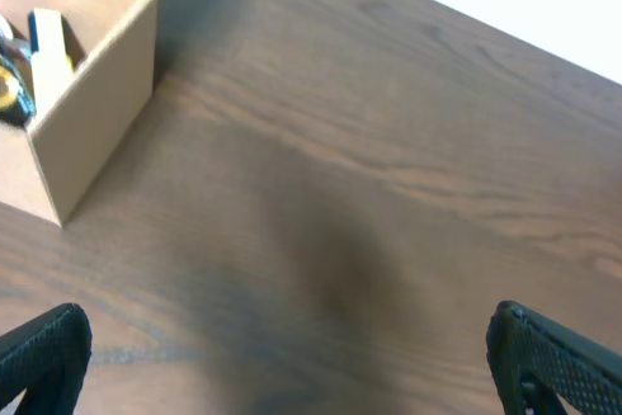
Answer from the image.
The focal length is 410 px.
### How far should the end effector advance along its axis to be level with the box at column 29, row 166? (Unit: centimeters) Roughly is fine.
Looks like 12cm.

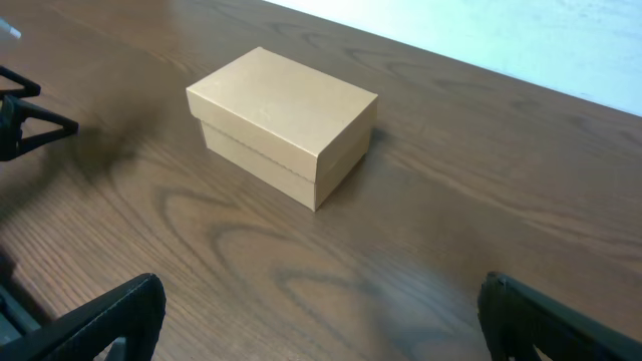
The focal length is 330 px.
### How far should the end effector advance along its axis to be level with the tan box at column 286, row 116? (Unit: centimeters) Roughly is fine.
Looks like 29cm.

